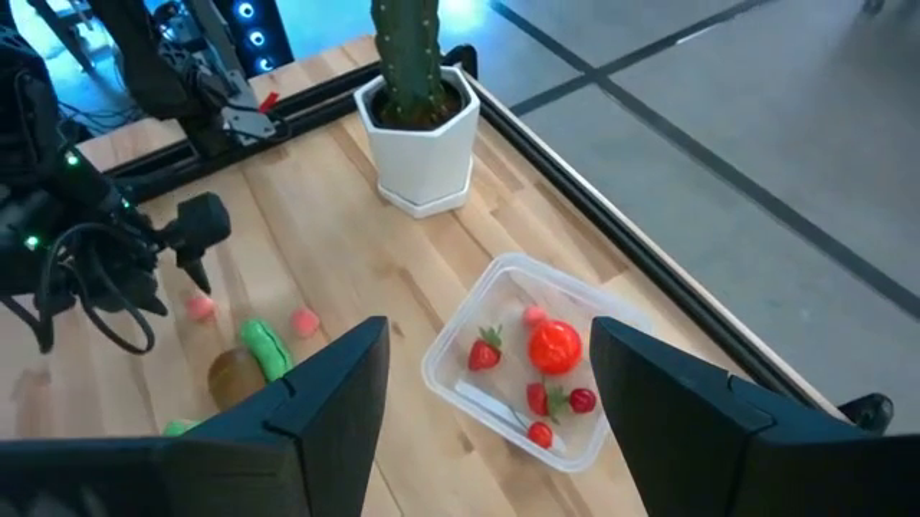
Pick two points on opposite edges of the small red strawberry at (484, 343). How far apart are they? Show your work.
True size ≈ 4.0 cm
Edges: (484, 328), (484, 368)
Apparent size = 368 - 328 = 40 px
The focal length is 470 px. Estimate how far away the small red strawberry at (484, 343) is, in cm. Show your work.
Depth = focal length * true size / apparent size = 470 * 4.0 / 40 = 47.0 cm
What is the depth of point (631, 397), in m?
0.088
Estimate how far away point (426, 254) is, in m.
0.578
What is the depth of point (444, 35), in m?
2.403
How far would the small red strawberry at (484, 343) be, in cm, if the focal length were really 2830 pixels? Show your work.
Depth = focal length * true size / apparent size = 2830 * 4.0 / 40 = 283.0 cm
